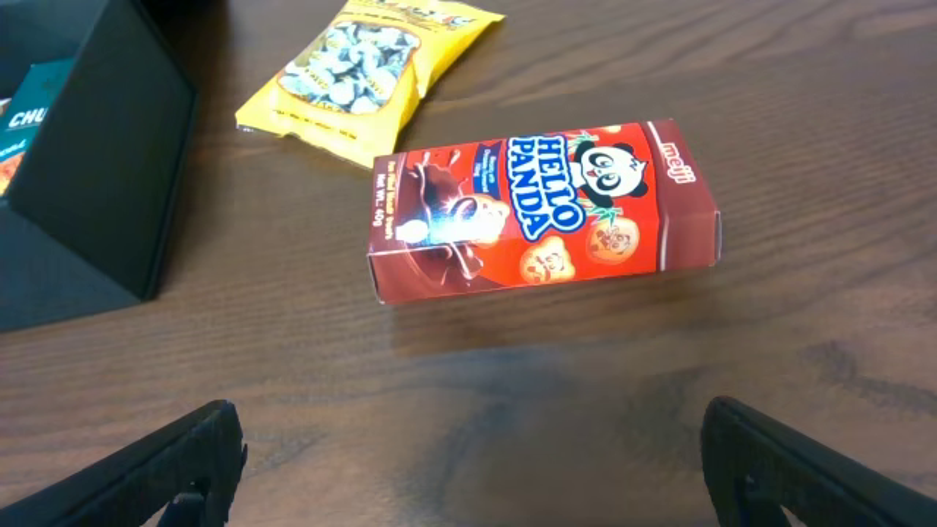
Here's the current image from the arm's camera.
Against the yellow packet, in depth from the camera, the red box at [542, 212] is closer.
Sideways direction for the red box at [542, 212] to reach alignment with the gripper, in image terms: left.
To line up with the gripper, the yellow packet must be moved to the right in this image.
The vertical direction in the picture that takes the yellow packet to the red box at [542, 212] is down.
